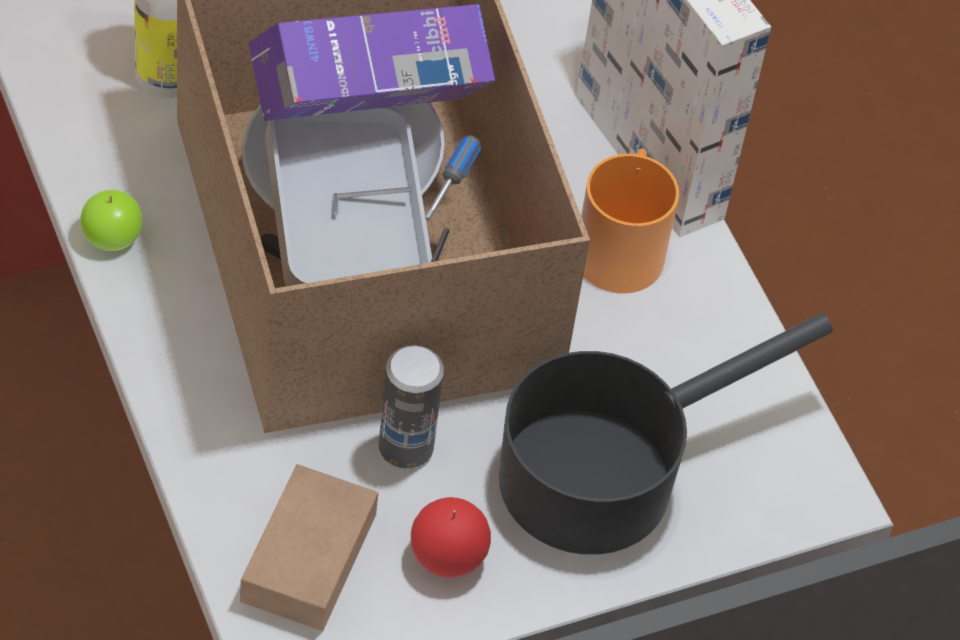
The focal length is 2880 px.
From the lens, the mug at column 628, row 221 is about two hundred ninety-three centimetres away.
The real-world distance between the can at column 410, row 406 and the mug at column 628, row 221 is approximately forty centimetres.
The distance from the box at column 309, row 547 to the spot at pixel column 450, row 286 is twenty-seven centimetres.
